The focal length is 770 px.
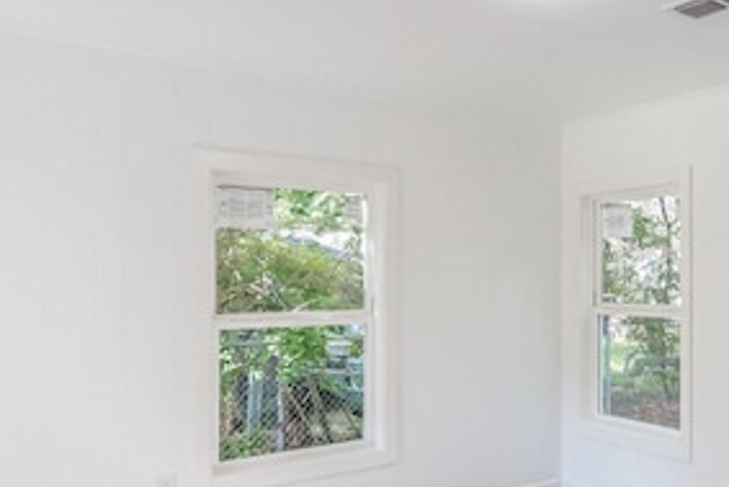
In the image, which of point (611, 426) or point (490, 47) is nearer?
point (490, 47)

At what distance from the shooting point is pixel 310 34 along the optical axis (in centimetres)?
323

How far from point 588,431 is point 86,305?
2.83 metres

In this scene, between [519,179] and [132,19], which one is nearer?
[132,19]

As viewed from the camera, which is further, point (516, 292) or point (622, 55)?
point (516, 292)

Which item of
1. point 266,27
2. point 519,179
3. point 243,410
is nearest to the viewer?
point 266,27

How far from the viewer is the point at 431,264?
4312 millimetres

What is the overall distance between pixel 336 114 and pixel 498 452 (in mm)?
2149

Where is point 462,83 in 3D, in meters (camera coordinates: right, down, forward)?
(0.51, -0.80, 3.86)

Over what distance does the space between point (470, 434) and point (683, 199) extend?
1798 mm

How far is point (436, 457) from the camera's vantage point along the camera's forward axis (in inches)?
168

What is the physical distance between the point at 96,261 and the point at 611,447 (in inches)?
114

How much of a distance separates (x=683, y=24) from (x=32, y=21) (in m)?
2.51

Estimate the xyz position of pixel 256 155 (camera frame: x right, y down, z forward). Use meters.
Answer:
(-0.48, -0.41, 3.85)

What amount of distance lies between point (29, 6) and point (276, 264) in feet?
5.01

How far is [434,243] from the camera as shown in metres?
4.33

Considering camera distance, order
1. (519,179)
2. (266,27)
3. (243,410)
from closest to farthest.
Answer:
(266,27), (243,410), (519,179)

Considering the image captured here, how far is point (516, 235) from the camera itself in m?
4.59

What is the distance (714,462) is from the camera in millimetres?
3641

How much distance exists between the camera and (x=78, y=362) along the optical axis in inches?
135

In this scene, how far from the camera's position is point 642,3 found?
2.66 m

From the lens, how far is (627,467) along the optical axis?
4.19 m

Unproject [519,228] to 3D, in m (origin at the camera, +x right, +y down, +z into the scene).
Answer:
(0.96, -0.09, 4.60)
